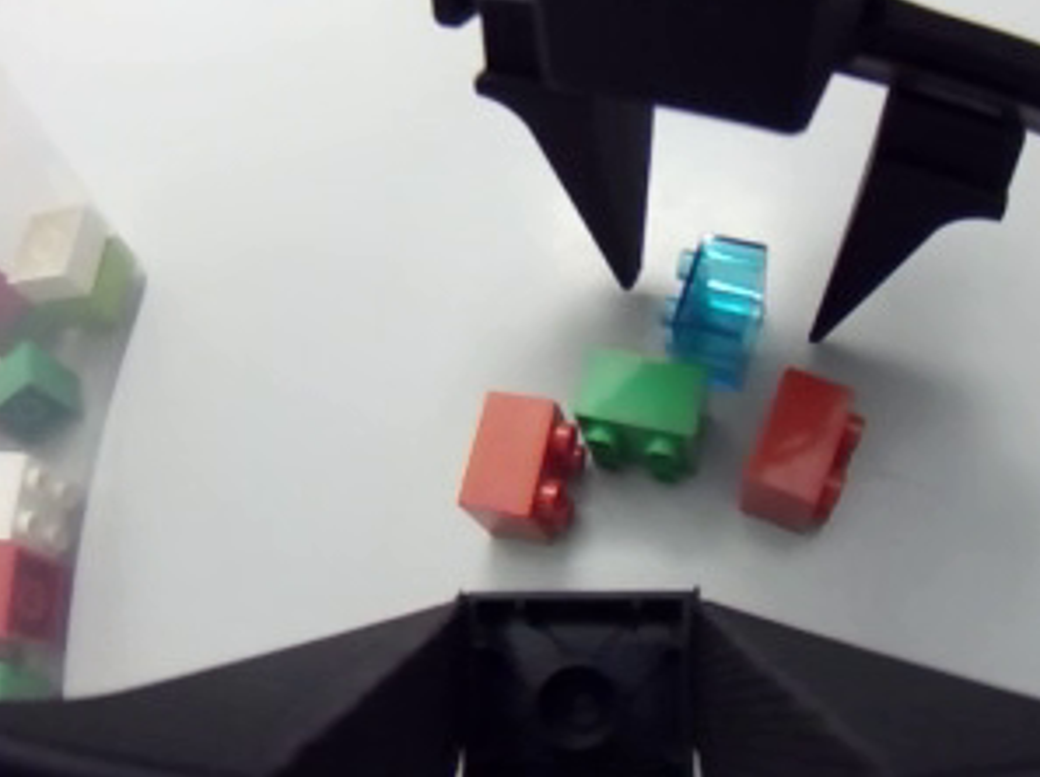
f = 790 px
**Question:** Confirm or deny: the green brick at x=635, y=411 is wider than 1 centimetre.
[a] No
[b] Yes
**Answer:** b

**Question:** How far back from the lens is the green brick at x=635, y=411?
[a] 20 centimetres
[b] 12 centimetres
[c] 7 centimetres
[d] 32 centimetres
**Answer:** a

